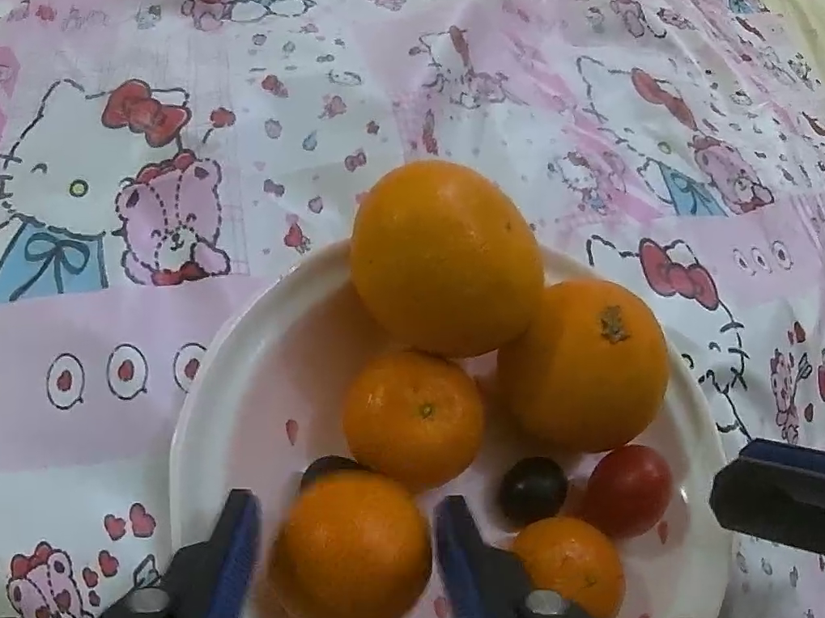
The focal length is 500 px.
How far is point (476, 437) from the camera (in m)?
0.150
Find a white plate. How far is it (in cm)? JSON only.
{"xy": [197, 429], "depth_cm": 14.1}
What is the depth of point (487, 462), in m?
0.169
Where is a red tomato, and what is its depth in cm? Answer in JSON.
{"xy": [626, 489], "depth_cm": 14.1}
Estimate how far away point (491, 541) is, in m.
0.160
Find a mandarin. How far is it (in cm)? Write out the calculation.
Pixel: (415, 416)
Edges: (351, 384), (479, 451)
Size in pixels = sqrt((479 - 351)**2 + (451 - 384)**2) = 144 px
Physical size ~ 4.5 cm
Depth = focal length * physical size / size in pixels = 500 * 4.5 / 144 = 15.6 cm
